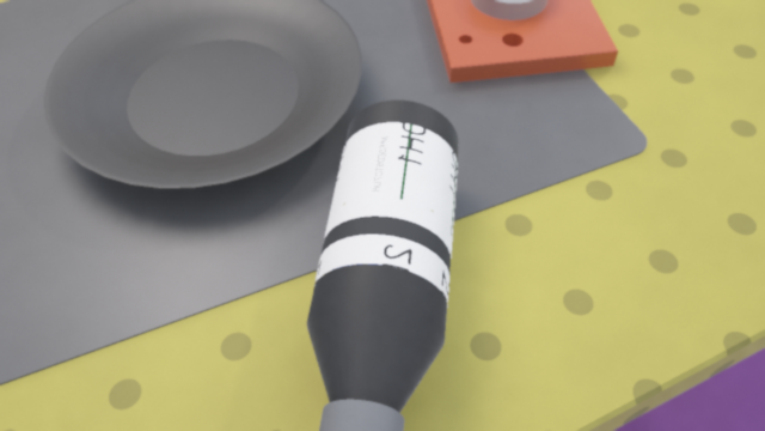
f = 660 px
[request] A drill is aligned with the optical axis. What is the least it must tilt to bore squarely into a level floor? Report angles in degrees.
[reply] Approx. 38°
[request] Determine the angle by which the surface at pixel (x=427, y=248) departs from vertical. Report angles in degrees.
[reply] Approx. 50°
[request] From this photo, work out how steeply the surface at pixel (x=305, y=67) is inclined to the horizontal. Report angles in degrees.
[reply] Approx. 25°
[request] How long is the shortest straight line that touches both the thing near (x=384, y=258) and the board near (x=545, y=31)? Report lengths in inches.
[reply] Approx. 3.0 inches
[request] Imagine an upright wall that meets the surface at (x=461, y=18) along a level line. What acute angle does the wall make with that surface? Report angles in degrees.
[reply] Approx. 90°
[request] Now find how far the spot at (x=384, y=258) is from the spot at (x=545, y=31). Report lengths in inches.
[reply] Approx. 8.7 inches
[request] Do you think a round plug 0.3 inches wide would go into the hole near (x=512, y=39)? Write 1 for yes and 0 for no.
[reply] 1
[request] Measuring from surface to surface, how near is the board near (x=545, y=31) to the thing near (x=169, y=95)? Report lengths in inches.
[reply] Approx. 2.1 inches
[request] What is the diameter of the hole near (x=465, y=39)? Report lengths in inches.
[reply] Approx. 0.3 inches
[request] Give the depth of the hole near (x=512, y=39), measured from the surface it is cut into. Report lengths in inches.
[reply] Approx. 0.3 inches
